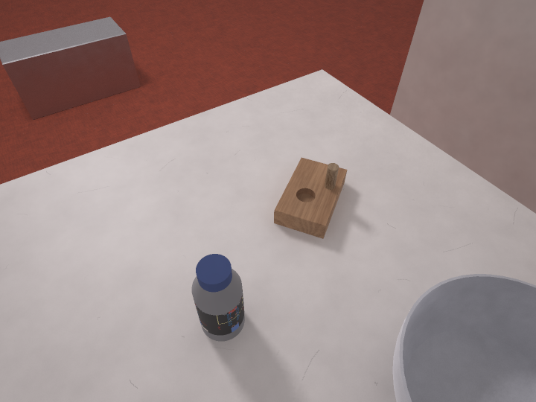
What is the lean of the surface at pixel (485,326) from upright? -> approx. 33 degrees
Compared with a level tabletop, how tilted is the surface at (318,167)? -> approx. 0 degrees
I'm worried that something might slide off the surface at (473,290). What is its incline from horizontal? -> approx. 82 degrees
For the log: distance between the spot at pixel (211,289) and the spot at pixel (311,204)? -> approx. 20 cm
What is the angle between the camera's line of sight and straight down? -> approx. 42 degrees
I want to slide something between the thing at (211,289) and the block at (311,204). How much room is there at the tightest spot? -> approx. 12 cm
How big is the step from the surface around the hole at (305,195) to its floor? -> approx. 1 cm
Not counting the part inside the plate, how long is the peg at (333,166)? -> approx. 3 cm
